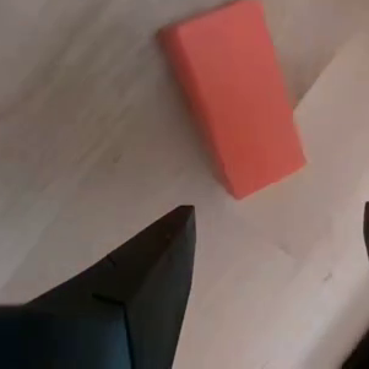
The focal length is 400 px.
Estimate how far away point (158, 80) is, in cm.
12.5
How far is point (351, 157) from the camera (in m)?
0.164
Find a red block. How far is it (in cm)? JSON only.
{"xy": [234, 94], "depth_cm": 12.1}
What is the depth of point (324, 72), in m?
0.149
